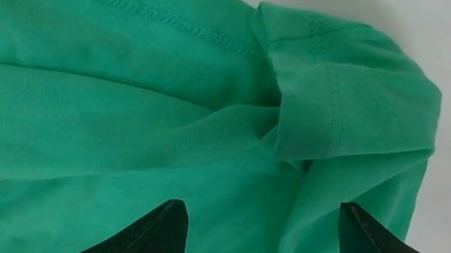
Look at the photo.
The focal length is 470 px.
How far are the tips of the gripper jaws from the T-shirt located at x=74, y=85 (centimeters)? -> 8.1 cm.
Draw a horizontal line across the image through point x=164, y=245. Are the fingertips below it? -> No.
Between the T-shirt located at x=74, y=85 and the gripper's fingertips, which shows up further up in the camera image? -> The T-shirt located at x=74, y=85.
